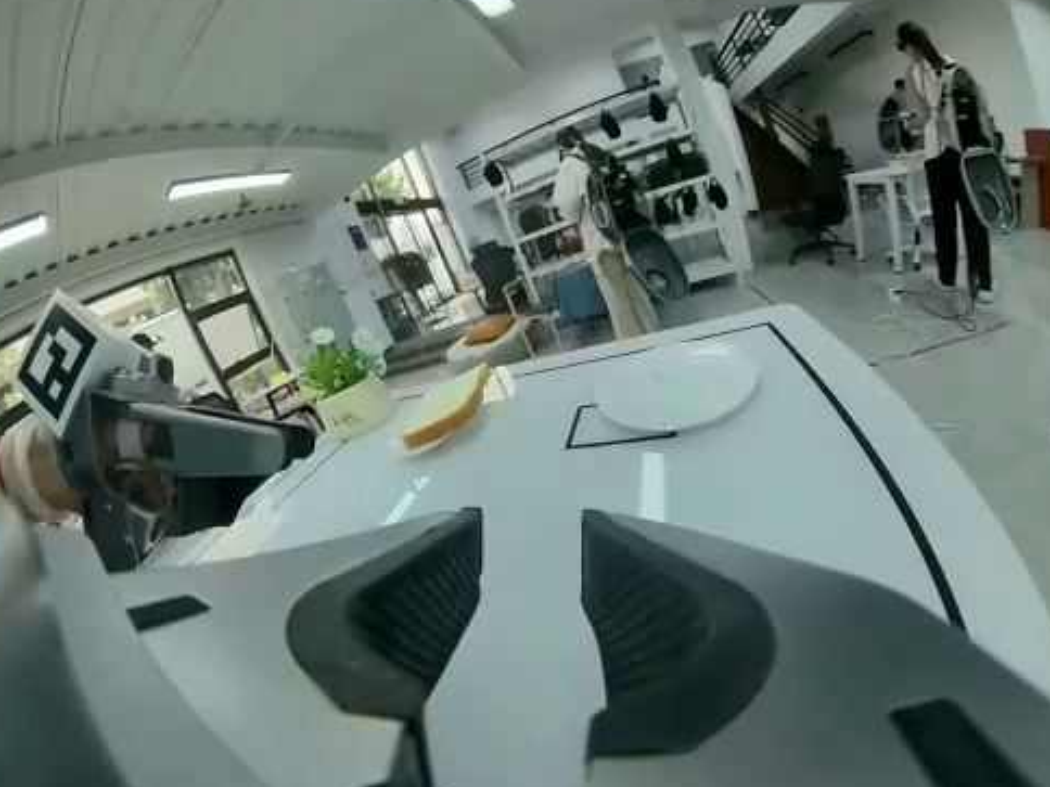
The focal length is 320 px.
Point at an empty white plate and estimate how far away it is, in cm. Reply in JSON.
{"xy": [677, 386], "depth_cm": 29.4}
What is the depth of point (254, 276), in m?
3.390
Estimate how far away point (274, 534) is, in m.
0.300
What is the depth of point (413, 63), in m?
2.227
